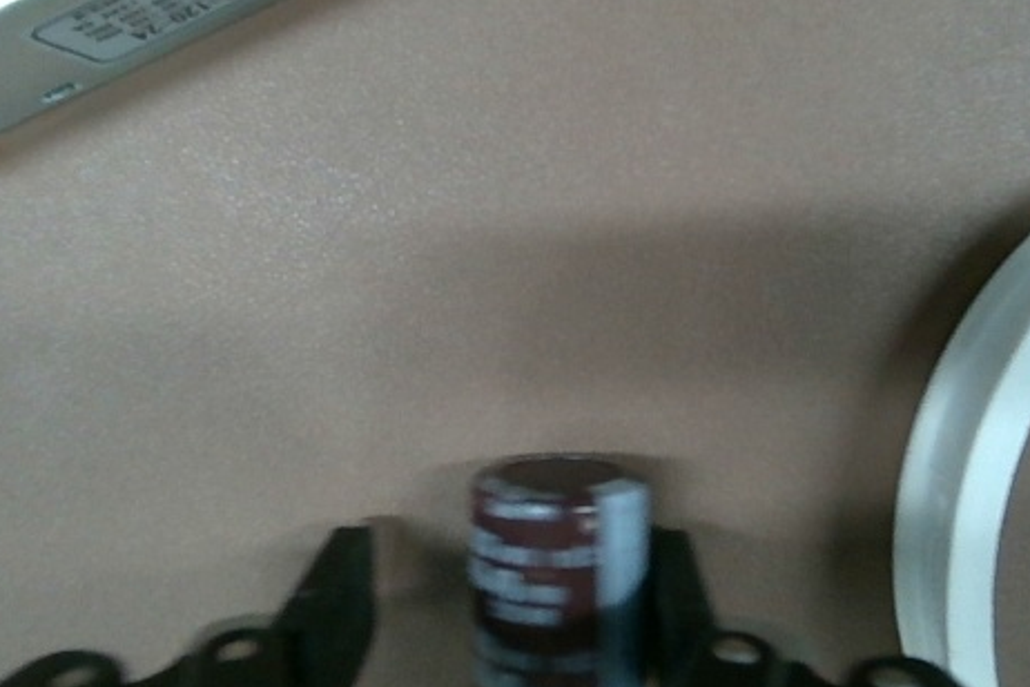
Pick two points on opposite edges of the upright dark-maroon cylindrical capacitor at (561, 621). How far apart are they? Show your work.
Real span: about 2.8 cm
Edge pixels: (473, 621), (640, 621)
Span in the image = 640 - 473 = 167 px
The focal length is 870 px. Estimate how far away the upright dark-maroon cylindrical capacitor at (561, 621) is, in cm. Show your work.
Depth = focal length * real span / span in the image = 870 * 2.8 / 167 = 14.6 cm
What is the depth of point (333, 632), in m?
0.136
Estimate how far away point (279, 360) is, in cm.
16.0
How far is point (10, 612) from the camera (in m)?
0.163
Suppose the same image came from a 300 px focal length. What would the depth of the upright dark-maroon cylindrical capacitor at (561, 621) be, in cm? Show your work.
Depth = focal length * real span / span in the image = 300 * 2.8 / 167 = 5.0 cm
